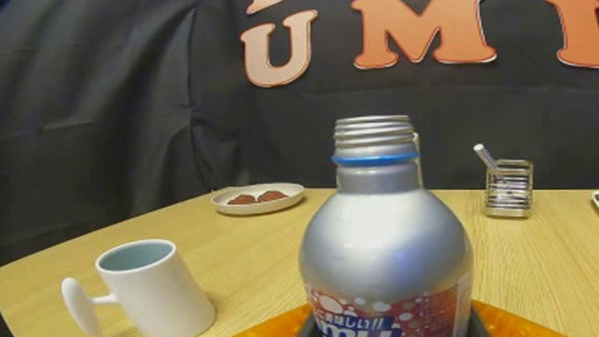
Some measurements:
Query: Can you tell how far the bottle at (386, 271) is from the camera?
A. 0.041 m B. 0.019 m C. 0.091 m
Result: C
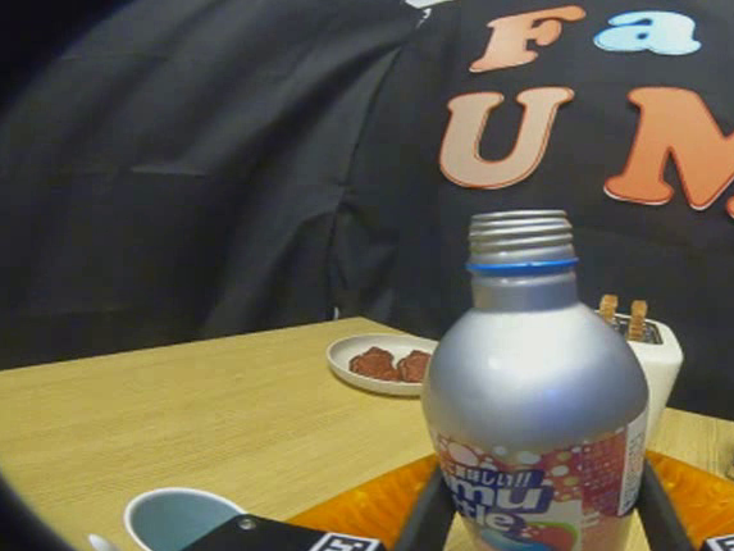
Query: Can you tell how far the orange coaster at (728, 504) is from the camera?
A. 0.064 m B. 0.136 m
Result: A
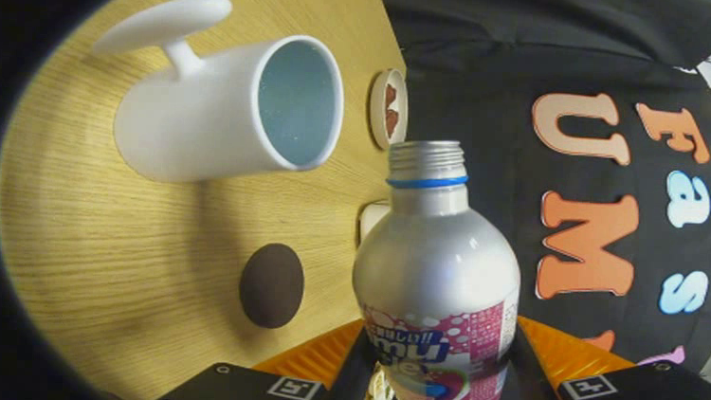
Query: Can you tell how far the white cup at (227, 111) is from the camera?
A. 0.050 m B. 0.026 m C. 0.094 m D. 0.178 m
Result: C
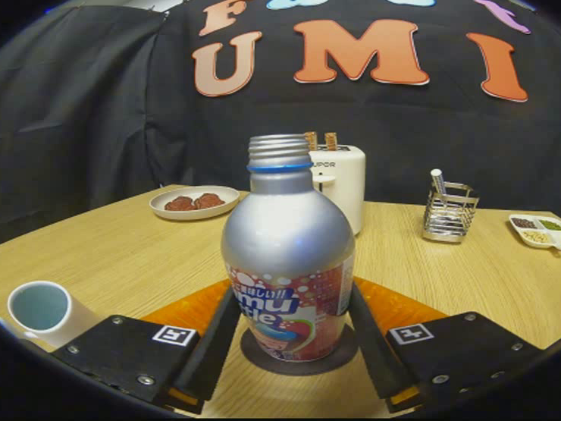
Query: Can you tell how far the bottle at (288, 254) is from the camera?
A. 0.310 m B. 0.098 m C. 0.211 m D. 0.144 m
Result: B
